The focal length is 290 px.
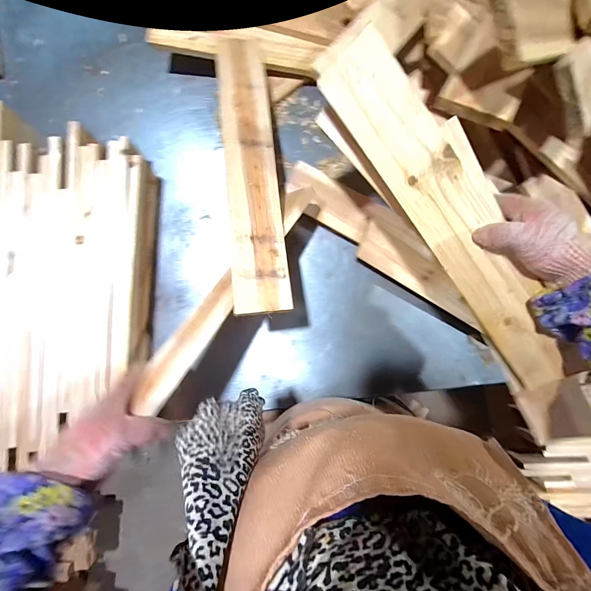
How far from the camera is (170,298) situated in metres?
0.563

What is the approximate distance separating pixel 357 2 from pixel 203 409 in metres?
0.667

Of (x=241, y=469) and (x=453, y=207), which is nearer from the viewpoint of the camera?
(x=241, y=469)

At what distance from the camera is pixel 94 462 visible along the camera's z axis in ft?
0.992

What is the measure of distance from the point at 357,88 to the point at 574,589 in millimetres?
440

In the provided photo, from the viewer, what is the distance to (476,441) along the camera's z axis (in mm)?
258

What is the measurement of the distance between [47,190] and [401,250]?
0.605 metres

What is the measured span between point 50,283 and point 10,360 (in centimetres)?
13.6

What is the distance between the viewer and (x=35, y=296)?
0.474 metres

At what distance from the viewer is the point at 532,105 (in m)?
0.444

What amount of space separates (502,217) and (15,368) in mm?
740

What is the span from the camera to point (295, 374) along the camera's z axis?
0.579 m

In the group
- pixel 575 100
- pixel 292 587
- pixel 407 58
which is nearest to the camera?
pixel 292 587

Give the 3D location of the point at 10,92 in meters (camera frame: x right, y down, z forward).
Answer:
(-0.480, -0.342, 0.491)

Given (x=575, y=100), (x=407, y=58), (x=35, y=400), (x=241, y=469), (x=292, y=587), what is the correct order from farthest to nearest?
(x=407, y=58) → (x=35, y=400) → (x=575, y=100) → (x=241, y=469) → (x=292, y=587)

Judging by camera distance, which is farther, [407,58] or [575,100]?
[407,58]

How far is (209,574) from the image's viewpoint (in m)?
0.166

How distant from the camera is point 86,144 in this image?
0.475 metres

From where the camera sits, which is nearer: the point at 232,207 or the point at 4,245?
the point at 232,207

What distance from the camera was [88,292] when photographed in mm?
481

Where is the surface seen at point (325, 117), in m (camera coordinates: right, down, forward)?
(0.041, -0.243, 0.398)

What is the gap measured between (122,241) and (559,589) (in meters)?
0.586

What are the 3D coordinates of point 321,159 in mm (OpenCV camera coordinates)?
(52, -274, 588)
